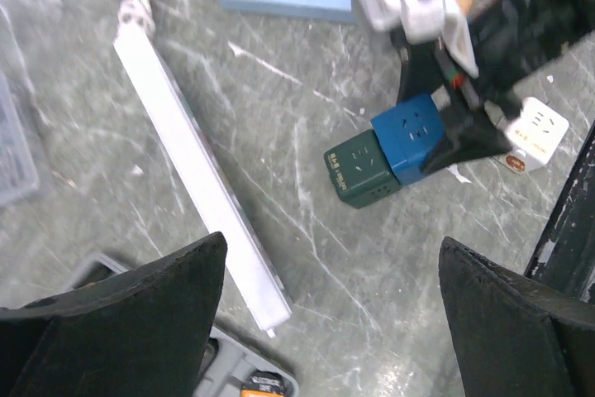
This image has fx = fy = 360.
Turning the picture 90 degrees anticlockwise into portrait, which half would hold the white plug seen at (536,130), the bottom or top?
top
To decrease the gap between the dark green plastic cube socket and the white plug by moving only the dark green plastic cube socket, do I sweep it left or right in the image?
right
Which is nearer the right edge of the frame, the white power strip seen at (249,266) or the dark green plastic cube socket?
the dark green plastic cube socket
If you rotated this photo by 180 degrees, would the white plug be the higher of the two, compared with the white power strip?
no
